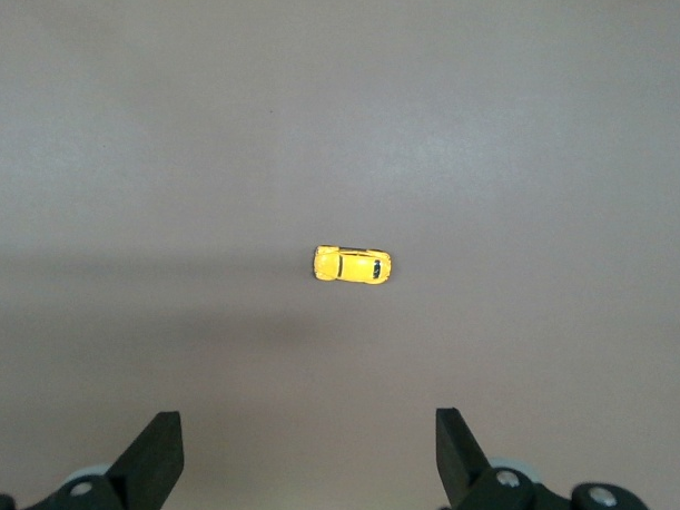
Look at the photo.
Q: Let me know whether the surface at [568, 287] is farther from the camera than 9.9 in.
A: yes
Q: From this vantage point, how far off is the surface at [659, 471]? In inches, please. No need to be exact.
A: about 25 in
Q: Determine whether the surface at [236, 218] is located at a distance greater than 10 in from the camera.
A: yes
